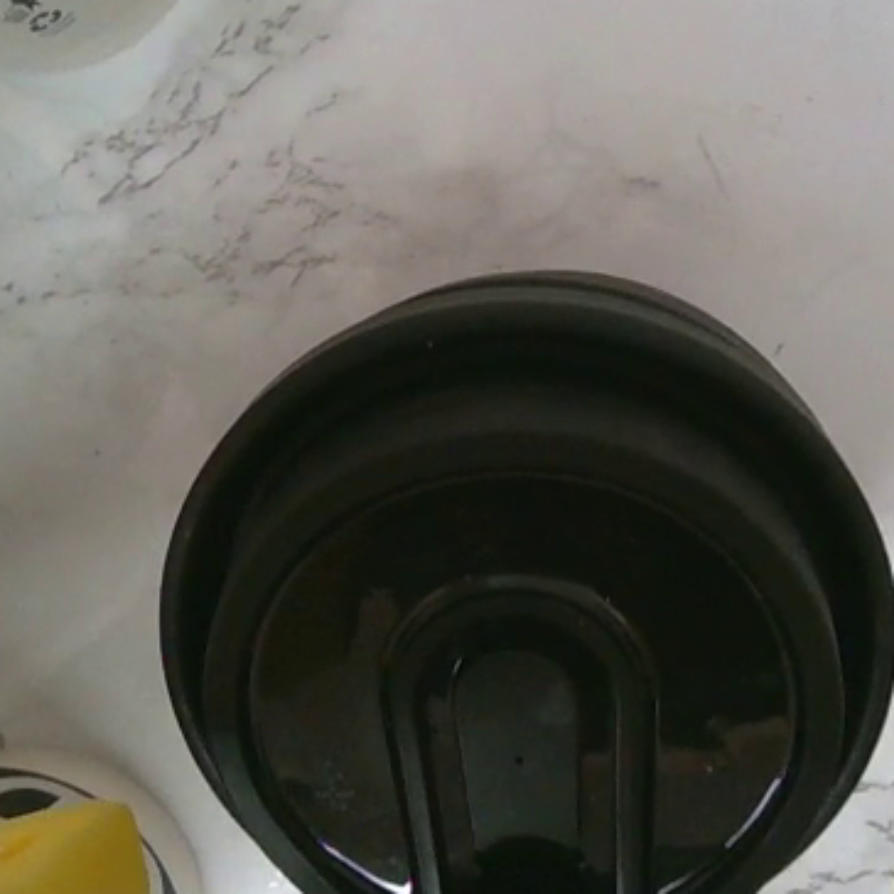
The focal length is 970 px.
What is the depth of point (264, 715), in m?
0.107
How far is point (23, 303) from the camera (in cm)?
16.7
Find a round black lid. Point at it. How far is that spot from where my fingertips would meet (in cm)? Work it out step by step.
Where the fingertips would meet: at (520, 849), depth ≈ 9.3 cm
Round black lid: at (521, 622), depth ≈ 10.0 cm
Ahead = object depth − fingertip depth = 10.0 − 9.3 = 0.7 cm
Right of the fingertips ≈ 0.0 cm
Down from the fingertips ≈ -2.1 cm
Straight-line distance = √(ahead² + right² + down²) = √(0.7² + 0.0² + (-2.1)²) = 2.2 cm
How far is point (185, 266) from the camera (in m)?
0.163
